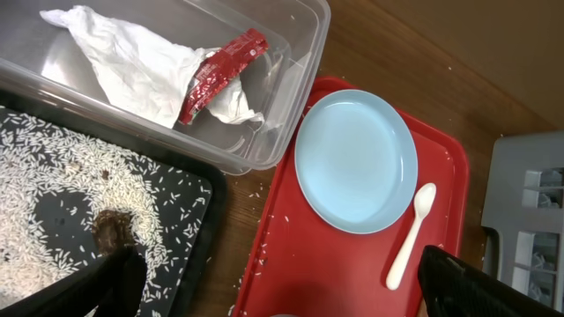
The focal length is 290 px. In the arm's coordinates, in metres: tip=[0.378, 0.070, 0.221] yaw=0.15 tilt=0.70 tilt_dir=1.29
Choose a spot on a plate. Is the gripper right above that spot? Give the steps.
Plate: at (355, 146)
Spot straight below the gripper: (209, 224)
Error right in the image ≈ 0.183 m
Error up in the image ≈ 0.102 m
Image right, in the arm's axes = (cos(yaw), sin(yaw)) = (cos(0.15), sin(0.15)) = (0.989, 0.149)
Image up, in the arm's axes = (-sin(yaw), cos(yaw)) = (-0.149, 0.989)
Move = error right × image right + error up × image up = 0.183 × (0.989, 0.149) + 0.102 × (-0.149, 0.989) = (0.166, 0.128) m
Target = tip + move = (0.378, 0.070) + (0.166, 0.128) = (0.544, 0.198) m
Length of the move = √(0.166² + 0.128²) = 0.210 m
Lined up (within 0.02 m)? 0.210 ≥ 0.02, so no
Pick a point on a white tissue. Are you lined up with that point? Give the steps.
White tissue: at (145, 67)
Spot straight below the gripper: (209, 224)
Error right in the image ≈ -0.076 m
Error up in the image ≈ 0.160 m
Image right, in the arm's axes = (cos(yaw), sin(yaw)) = (cos(0.15), sin(0.15)) = (0.989, 0.149)
Image up, in the arm's axes = (-sin(yaw), cos(yaw)) = (-0.149, 0.989)
Move = error right × image right + error up × image up = -0.076 × (0.989, 0.149) + 0.160 × (-0.149, 0.989) = (-0.099, 0.147) m
Target = tip + move = (0.378, 0.070) + (-0.099, 0.147) = (0.279, 0.217) m
Length of the move = √((-0.099)² + 0.147²) = 0.177 m
Lined up (within 0.02 m)? 0.177 ≥ 0.02, so no
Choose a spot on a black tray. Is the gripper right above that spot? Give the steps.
Black tray: at (63, 118)
Spot straight below the gripper: (209, 224)
Error right in the image ≈ -0.145 m
Error up in the image ≈ 0.101 m
Image right, in the arm's axes = (cos(yaw), sin(yaw)) = (cos(0.15), sin(0.15)) = (0.989, 0.149)
Image up, in the arm's axes = (-sin(yaw), cos(yaw)) = (-0.149, 0.989)
Move = error right × image right + error up × image up = -0.145 × (0.989, 0.149) + 0.101 × (-0.149, 0.989) = (-0.158, 0.078) m
Target = tip + move = (0.378, 0.070) + (-0.158, 0.078) = (0.220, 0.148) m
Length of the move = √((-0.158)² + 0.078²) = 0.176 m
Lined up (within 0.02 m)? 0.176 ≥ 0.02, so no
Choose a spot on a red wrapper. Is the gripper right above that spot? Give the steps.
Red wrapper: at (226, 64)
Spot straight below the gripper: (209, 224)
Error right in the image ≈ 0.003 m
Error up in the image ≈ 0.167 m
Image right, in the arm's axes = (cos(yaw), sin(yaw)) = (cos(0.15), sin(0.15)) = (0.989, 0.149)
Image up, in the arm's axes = (-sin(yaw), cos(yaw)) = (-0.149, 0.989)
Move = error right × image right + error up × image up = 0.003 × (0.989, 0.149) + 0.167 × (-0.149, 0.989) = (-0.022, 0.166) m
Target = tip + move = (0.378, 0.070) + (-0.022, 0.166) = (0.356, 0.236) m
Length of the move = √((-0.022)² + 0.166²) = 0.167 m
Lined up (within 0.02 m)? 0.167 ≥ 0.02, so no
